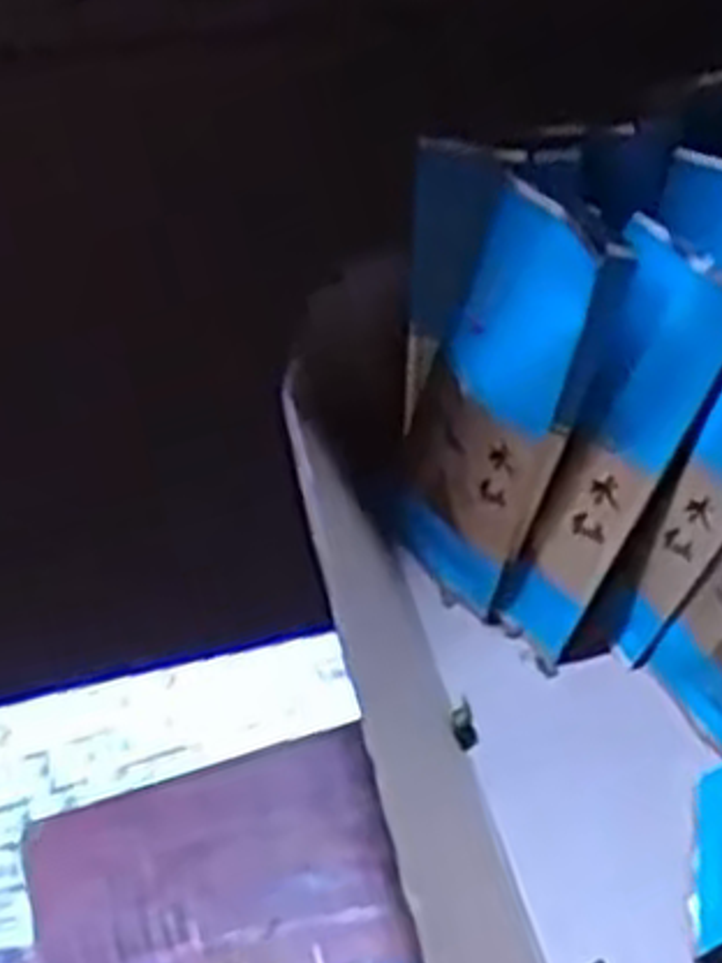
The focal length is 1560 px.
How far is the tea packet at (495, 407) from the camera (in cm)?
47.7
